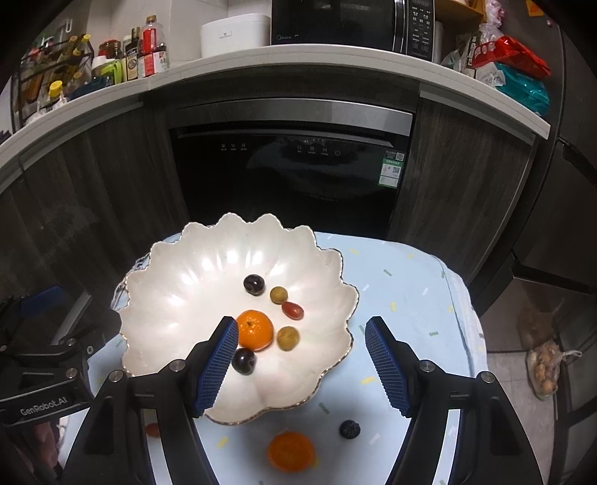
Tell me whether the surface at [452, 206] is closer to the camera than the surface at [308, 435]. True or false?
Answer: False.
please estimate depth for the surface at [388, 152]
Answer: 41.2 centimetres.
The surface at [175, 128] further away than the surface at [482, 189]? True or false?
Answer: True.
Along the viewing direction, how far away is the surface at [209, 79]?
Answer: 36.3 centimetres.
